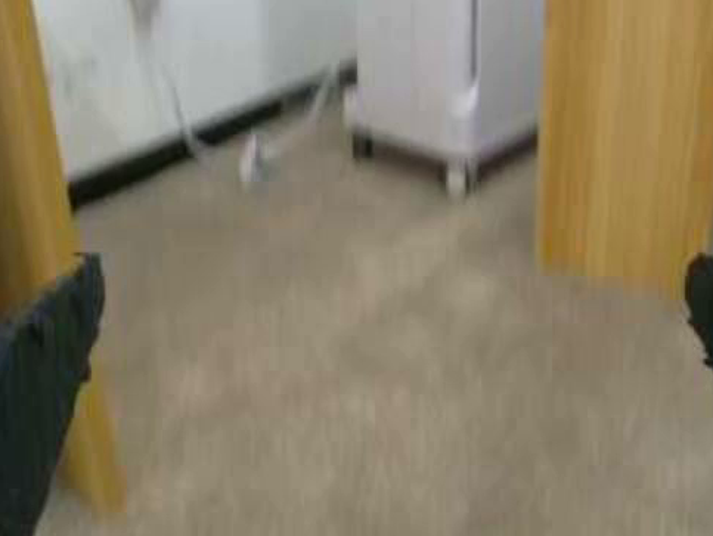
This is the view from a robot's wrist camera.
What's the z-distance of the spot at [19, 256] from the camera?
Somewhere near 0.69 metres.
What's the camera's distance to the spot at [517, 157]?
It's about 1.48 metres away.
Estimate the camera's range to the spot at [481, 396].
The camera is 0.89 metres from the spot at [481, 396].
